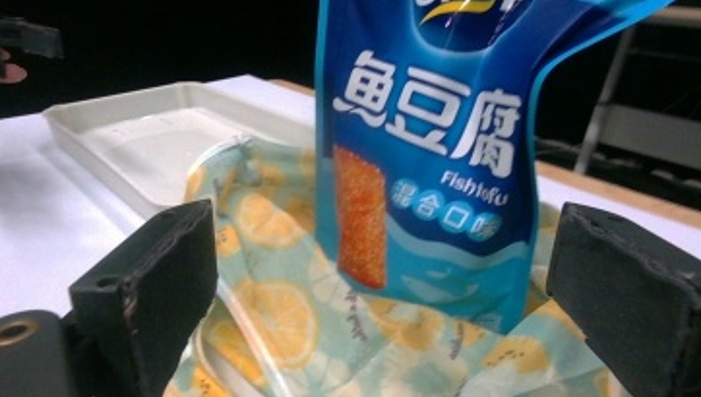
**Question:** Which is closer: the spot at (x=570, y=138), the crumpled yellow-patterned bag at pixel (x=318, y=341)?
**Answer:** the crumpled yellow-patterned bag at pixel (x=318, y=341)

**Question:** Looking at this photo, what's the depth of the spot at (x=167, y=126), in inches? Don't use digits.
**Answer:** twenty-two inches

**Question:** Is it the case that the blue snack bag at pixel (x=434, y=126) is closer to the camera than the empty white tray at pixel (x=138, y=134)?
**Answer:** yes

